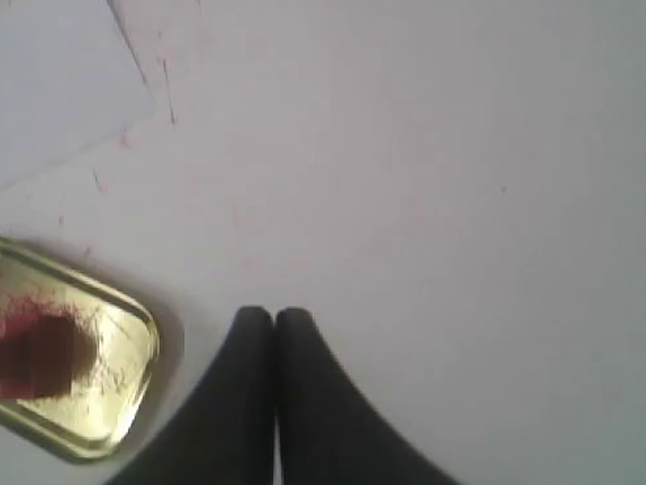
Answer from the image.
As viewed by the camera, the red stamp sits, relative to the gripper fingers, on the left.
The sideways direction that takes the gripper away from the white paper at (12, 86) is right.
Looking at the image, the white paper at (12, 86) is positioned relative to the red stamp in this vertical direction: up.
